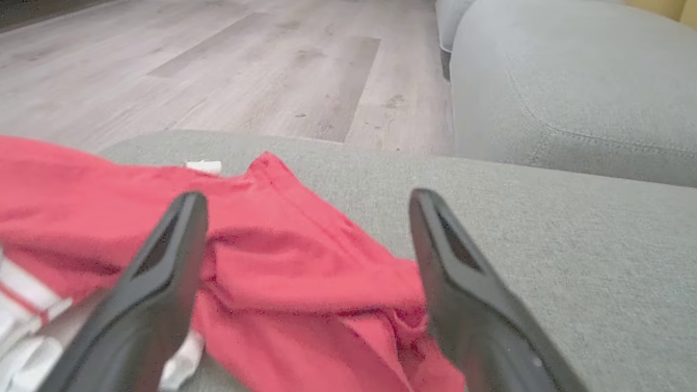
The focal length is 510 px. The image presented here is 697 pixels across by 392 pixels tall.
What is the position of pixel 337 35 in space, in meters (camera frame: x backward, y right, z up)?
(-2.292, -0.052, 0.733)

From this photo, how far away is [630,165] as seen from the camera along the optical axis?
2.038 feet

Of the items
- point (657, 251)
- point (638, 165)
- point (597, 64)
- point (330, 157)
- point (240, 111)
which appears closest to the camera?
point (657, 251)

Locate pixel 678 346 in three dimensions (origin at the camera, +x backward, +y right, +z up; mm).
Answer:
(-254, 156, -71)

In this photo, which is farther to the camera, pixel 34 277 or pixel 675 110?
pixel 675 110

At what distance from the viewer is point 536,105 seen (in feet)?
2.291

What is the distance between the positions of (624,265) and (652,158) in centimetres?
37.8

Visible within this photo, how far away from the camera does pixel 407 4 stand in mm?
3169

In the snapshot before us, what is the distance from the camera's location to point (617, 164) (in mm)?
622

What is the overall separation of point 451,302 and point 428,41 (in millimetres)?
2432

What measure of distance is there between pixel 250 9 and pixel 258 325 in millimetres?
2666

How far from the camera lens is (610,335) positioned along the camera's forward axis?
257 millimetres

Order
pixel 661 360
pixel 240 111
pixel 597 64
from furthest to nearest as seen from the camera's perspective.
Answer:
pixel 240 111 → pixel 597 64 → pixel 661 360

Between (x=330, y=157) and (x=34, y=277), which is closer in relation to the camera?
(x=34, y=277)

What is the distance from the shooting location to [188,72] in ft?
5.466

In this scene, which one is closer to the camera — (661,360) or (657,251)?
(661,360)

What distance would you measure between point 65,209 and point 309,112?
4.044ft

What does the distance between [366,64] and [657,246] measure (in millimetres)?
1707

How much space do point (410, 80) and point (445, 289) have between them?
5.871 ft

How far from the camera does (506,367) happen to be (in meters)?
0.071

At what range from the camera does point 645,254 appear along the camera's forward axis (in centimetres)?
32.3

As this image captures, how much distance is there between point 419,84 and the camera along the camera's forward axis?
5.898 ft

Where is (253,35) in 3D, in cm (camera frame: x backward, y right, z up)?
(-216.4, -41.3, 70.2)
